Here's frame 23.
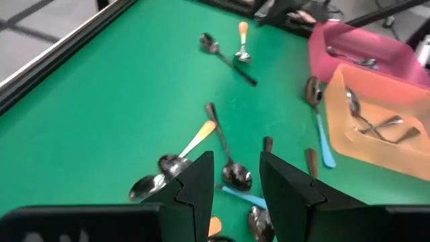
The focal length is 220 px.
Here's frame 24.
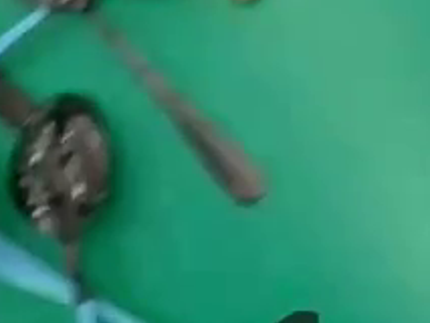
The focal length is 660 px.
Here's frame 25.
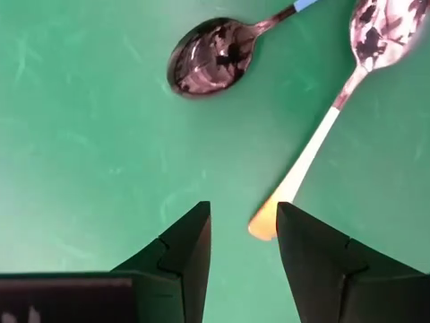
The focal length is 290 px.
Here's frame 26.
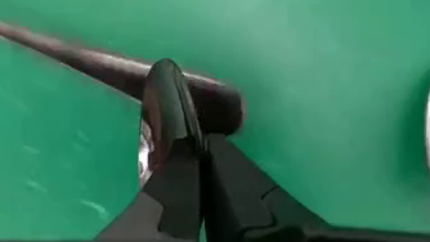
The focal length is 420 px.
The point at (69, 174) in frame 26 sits 5.1 in from the camera.
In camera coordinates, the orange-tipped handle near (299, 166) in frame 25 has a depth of 6.5 in.
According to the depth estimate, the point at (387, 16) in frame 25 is 4.9 in from the camera.
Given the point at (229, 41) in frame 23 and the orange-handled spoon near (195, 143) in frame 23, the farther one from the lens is the point at (229, 41) in frame 23.
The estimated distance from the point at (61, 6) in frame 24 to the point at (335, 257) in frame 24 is 6.4 in.
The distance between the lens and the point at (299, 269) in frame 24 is 10.4 in.
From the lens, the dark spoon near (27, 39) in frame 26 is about 4.9 in away.
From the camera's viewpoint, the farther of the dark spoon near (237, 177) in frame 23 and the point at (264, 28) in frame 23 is the point at (264, 28) in frame 23.
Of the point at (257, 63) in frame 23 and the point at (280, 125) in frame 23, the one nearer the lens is the point at (280, 125) in frame 23.
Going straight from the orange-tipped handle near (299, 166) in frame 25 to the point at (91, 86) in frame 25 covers 5.1 in.
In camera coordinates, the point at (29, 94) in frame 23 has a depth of 12.6 in.
